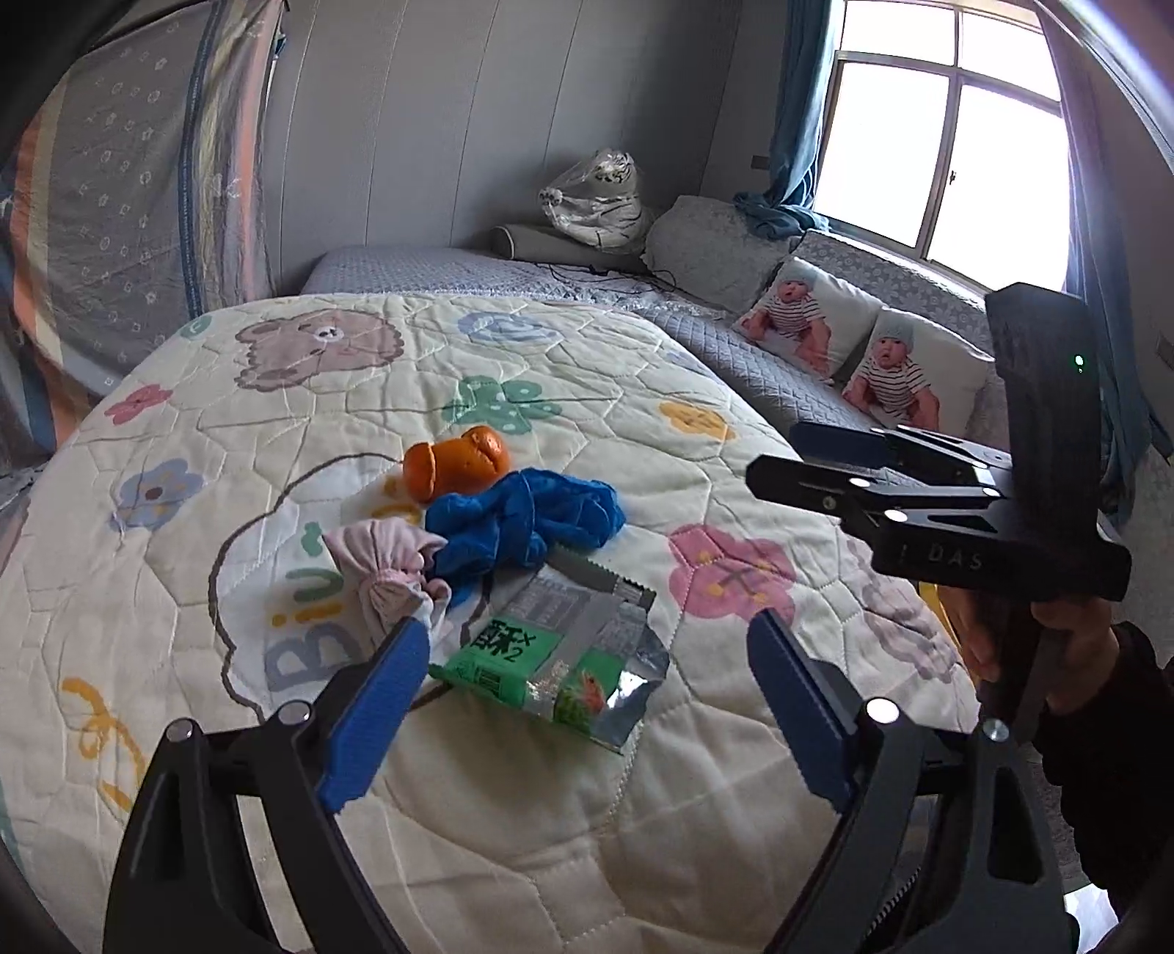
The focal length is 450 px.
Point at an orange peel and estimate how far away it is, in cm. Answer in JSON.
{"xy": [454, 461], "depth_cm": 24.2}
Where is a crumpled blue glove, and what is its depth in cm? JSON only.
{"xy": [520, 518], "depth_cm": 20.6}
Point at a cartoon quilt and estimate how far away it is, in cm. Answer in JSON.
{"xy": [219, 441], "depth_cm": 24.6}
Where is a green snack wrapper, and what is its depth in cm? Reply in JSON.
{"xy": [557, 654], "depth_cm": 15.7}
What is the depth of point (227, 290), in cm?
100.8
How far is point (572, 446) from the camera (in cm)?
32.1
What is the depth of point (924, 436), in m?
0.192
